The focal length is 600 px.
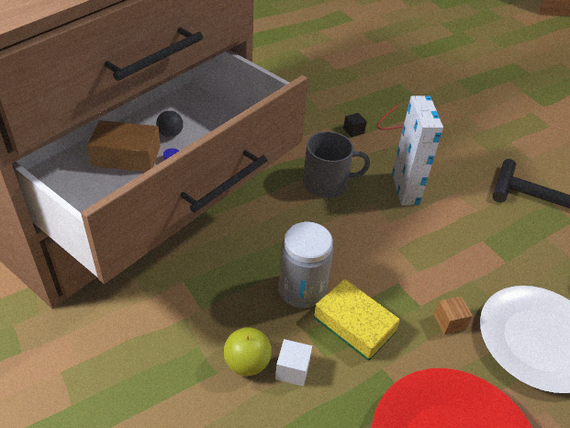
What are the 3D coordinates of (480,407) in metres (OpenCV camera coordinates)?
(0.279, 0.276, 0.856)

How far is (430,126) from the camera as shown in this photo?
1015 mm

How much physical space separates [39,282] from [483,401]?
669mm

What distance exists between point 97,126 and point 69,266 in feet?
0.713

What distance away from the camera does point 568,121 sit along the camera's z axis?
1.370 m

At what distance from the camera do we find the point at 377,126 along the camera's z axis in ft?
4.295

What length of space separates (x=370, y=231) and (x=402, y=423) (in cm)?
36.6

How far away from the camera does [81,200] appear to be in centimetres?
88.1

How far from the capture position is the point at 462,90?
143.1 centimetres

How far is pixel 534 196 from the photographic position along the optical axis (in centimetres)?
117.5

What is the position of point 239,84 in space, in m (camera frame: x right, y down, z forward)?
(-0.077, -0.218, 1.018)

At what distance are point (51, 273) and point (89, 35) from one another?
385mm

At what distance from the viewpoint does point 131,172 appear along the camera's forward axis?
929mm

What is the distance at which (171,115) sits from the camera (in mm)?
964

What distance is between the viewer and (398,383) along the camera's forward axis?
86.0 cm

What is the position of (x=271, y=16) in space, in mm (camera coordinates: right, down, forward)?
(-37, -529, 1621)

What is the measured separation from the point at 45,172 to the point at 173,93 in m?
0.274

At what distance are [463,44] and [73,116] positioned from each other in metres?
1.146
